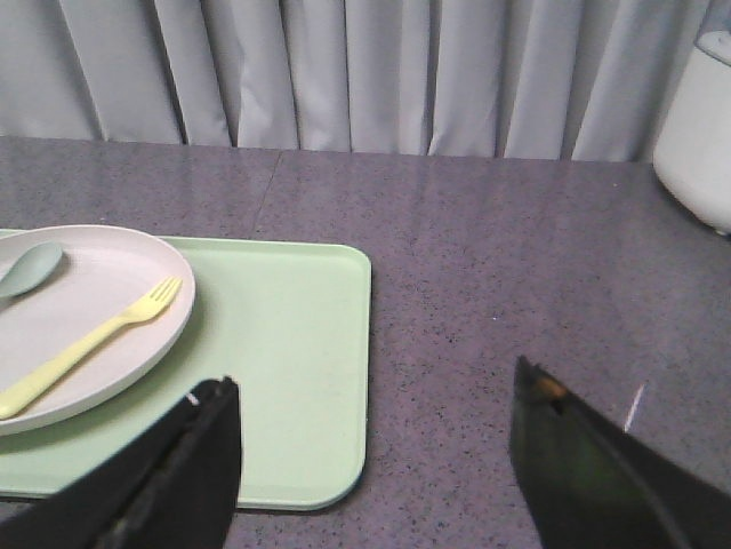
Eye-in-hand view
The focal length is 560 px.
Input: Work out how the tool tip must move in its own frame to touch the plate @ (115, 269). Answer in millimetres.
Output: The gripper should go 222 mm to the left, 110 mm down and 364 mm forward.
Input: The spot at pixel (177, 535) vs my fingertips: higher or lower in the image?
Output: In the image, the spot at pixel (177, 535) appears lower than the fingertips.
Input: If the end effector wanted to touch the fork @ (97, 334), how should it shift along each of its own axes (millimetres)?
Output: The fingertips will meet the fork @ (97, 334) after a gripper-frame move of 204 mm to the left, 130 mm down and 280 mm forward.
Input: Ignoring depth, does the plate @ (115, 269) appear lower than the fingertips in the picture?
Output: No.
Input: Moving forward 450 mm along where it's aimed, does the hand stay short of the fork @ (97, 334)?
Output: No.
